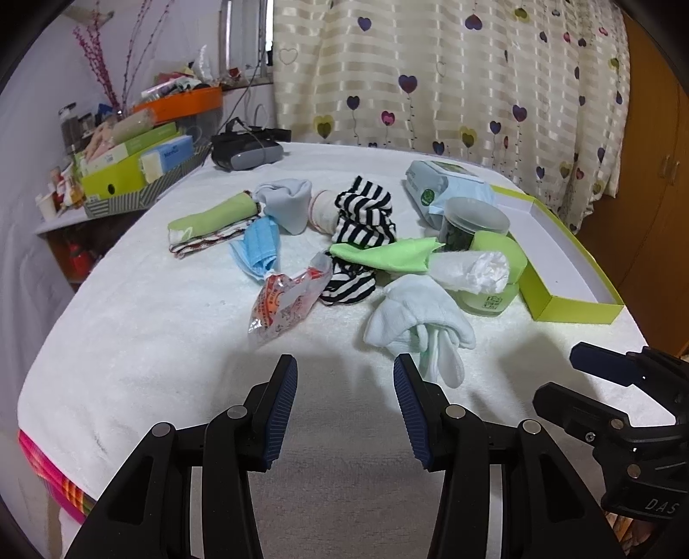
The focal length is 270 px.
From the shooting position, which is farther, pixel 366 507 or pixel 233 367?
pixel 233 367

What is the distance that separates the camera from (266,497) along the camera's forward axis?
0.11 m

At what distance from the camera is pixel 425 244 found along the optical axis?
20.1cm

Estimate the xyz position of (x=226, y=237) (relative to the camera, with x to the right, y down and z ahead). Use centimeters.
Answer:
(-13.1, -6.2, 27.2)

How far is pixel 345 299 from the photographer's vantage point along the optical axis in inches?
7.94

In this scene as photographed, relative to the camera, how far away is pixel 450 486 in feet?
0.16

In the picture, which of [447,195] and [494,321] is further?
[447,195]

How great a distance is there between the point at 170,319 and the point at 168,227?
113 millimetres

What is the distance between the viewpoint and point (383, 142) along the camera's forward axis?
727mm

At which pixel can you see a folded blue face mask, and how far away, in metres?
(258, 247), 0.209 metres

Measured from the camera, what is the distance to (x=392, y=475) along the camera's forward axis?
0.393 feet

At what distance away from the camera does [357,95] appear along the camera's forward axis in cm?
60.5

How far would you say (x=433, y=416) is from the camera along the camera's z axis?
0.246ft

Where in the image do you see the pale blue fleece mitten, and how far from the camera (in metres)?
(415, 322), 0.140 metres

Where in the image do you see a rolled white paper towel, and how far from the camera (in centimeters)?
[473,268], 15.1 centimeters

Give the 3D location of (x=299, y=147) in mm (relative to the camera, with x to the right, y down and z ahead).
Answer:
(-108, -349, 565)

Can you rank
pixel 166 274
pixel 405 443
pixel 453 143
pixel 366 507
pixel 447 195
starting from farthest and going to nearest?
pixel 453 143, pixel 447 195, pixel 166 274, pixel 405 443, pixel 366 507

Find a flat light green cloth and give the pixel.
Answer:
[387,254]

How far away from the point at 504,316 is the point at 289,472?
8.32 inches

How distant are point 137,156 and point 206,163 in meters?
0.18
